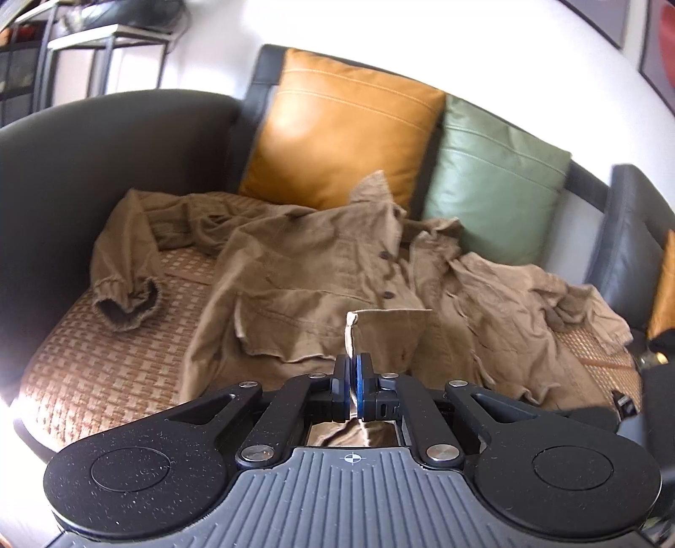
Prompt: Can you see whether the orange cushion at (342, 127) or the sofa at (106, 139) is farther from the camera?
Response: The orange cushion.

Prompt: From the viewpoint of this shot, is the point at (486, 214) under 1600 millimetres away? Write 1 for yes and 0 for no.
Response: 1

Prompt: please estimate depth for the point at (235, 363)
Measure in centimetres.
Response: 25.9 centimetres.

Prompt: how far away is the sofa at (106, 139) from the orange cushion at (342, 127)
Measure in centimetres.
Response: 49.2 centimetres.

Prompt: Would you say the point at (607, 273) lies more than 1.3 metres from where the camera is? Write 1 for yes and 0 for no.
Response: 0

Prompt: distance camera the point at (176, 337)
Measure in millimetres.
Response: 291 millimetres.

